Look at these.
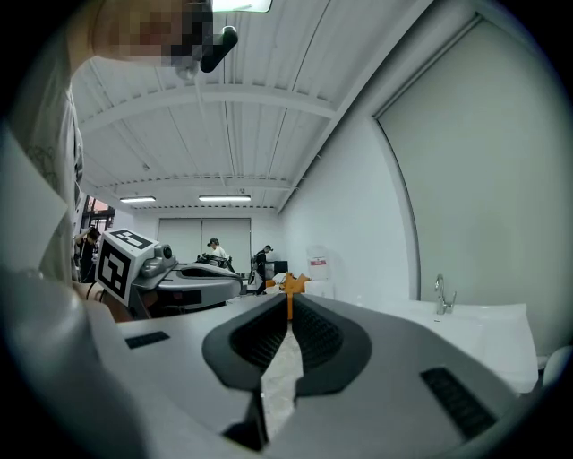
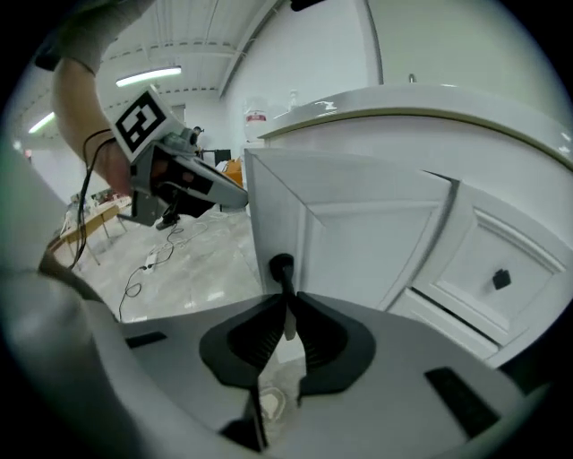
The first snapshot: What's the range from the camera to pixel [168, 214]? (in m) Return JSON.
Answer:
{"value_m": 3.82}
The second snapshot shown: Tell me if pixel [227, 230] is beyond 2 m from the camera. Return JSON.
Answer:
{"value": false}
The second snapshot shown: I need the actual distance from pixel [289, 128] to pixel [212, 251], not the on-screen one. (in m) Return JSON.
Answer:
{"value_m": 1.01}
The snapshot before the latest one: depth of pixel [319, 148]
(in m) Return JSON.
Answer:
{"value_m": 1.74}
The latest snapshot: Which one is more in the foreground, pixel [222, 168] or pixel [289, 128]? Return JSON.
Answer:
{"value": "pixel [289, 128]"}
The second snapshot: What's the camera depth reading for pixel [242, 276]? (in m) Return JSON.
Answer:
{"value_m": 0.79}
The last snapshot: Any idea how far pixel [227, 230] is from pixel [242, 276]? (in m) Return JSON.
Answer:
{"value_m": 0.69}
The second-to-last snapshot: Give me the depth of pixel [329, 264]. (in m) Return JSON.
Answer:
{"value_m": 1.75}
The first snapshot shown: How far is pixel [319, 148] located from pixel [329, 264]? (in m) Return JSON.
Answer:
{"value_m": 1.62}
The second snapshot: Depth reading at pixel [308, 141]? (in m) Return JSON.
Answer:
{"value_m": 0.34}
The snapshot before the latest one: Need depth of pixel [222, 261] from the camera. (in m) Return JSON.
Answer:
{"value_m": 1.77}
